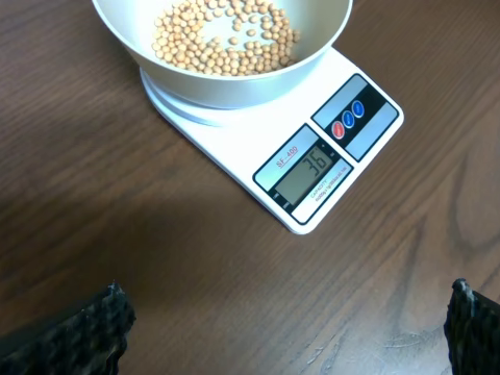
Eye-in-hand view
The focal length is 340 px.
the scale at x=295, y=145 offset from the gripper tips along pointing direction	19.0 centimetres
viewer distance to the white bowl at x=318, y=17	25.7 centimetres
the white bowl horizontal offset from tool tip	2.0 centimetres to the right
